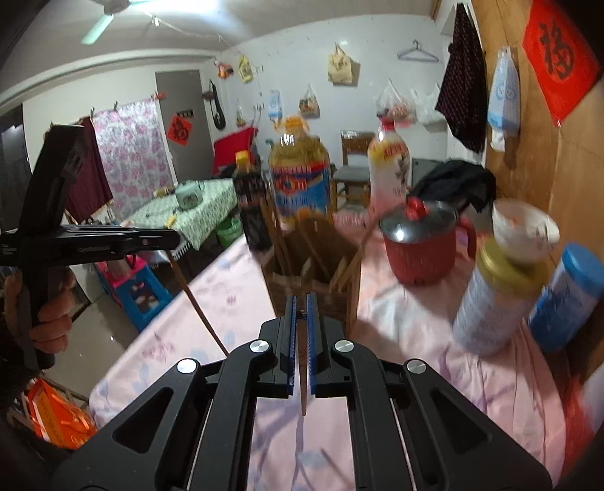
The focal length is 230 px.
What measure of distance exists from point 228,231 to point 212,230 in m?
0.139

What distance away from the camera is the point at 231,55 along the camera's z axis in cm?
219.1

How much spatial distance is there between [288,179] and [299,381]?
460 mm

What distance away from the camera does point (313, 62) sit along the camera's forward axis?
1.975 metres

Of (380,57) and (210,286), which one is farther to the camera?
(380,57)

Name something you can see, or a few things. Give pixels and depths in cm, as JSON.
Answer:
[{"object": "big oil jug", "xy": [300, 178], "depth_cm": 56.9}, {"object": "dark sauce bottle", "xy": [251, 204], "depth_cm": 57.1}, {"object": "wooden utensil box", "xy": [313, 272], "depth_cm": 35.4}, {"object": "tall pale bottle", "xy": [389, 170], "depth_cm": 48.9}, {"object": "table", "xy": [415, 332], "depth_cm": 35.3}, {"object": "red lidded pot", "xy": [423, 242], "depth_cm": 36.6}]

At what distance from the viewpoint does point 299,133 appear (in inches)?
21.98

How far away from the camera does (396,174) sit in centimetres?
48.9

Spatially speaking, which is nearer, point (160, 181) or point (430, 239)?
point (430, 239)

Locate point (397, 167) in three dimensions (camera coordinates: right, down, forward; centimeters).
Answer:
(21.4, -16.8, 47.9)

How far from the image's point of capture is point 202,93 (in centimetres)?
251.9

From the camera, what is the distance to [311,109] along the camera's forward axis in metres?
2.272

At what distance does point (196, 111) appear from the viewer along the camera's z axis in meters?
2.527

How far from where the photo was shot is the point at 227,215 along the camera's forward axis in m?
2.066

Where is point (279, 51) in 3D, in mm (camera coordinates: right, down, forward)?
(-271, -2183, 2011)

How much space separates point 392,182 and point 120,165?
2.460m

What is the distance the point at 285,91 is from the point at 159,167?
66.46 inches

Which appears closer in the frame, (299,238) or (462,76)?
(299,238)
